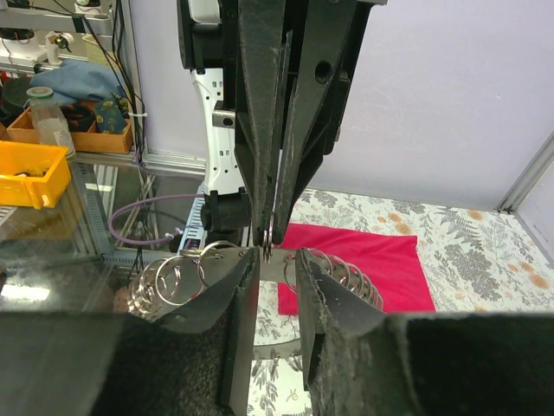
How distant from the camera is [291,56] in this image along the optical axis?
15.5 centimetres

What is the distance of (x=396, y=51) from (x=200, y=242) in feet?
1.876

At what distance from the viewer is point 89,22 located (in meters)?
0.657

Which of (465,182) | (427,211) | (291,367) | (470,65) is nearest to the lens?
(291,367)

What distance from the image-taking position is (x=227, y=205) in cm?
55.8

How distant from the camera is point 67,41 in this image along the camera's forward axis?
3.716 feet

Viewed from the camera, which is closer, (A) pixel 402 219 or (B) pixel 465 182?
(A) pixel 402 219

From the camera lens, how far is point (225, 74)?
0.196 m

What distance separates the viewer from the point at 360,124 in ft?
2.708

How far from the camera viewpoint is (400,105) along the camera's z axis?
2.598 feet

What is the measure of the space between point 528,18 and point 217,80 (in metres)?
0.638

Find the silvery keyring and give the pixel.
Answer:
[177, 277]

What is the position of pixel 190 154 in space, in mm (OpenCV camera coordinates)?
(-234, -150, 889)

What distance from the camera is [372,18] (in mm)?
675

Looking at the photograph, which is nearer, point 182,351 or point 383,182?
point 182,351

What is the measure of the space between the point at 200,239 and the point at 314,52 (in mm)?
576

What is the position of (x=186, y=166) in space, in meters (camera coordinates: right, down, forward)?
(-0.236, -0.114, 0.856)

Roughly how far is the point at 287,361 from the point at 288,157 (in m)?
0.447
